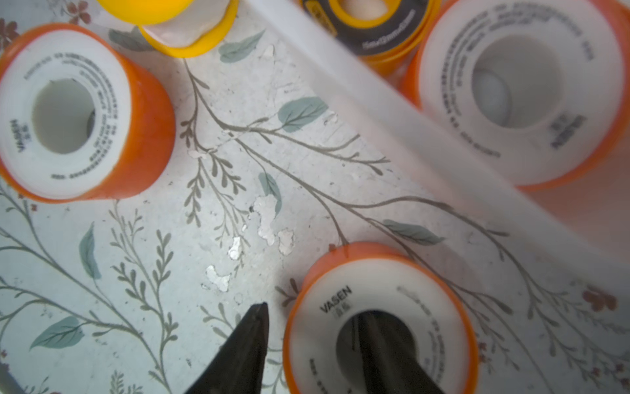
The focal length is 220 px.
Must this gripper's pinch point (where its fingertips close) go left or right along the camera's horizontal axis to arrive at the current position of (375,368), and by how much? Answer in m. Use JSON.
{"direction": "right", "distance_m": 0.020}

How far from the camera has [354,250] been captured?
10.2cm

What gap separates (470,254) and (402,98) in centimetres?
9.5

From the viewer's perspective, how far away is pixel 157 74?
11.7cm

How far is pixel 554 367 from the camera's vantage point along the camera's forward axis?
0.331 feet

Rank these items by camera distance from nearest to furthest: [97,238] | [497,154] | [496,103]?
[497,154]
[496,103]
[97,238]

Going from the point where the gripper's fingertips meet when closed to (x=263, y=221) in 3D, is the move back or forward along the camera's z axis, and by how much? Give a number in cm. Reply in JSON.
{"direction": "forward", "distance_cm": 1.8}

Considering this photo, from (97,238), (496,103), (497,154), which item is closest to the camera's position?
(497,154)

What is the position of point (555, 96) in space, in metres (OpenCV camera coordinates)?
(0.088, -0.032, 0.079)

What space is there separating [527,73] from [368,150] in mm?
66

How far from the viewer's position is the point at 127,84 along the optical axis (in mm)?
92

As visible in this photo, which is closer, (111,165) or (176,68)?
(111,165)

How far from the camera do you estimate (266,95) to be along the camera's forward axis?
0.113 metres

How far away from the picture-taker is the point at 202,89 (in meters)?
0.115

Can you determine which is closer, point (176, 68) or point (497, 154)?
point (497, 154)

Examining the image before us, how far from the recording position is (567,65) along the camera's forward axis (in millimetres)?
77

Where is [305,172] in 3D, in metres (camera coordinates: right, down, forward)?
(-0.003, -0.010, 0.111)

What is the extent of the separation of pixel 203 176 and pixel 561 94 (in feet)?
0.497

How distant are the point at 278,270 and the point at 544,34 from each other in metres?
0.137

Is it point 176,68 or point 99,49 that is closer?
point 99,49

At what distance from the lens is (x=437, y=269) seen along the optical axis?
10.5 cm

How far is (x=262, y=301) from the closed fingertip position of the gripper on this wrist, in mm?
32

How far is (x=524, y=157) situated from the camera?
77 mm

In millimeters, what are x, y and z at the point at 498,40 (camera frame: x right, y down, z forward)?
(66, -51, 78)

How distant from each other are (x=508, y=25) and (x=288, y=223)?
11.3 centimetres

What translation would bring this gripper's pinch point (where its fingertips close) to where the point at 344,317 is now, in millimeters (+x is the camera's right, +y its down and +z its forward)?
(11, -7, -12)
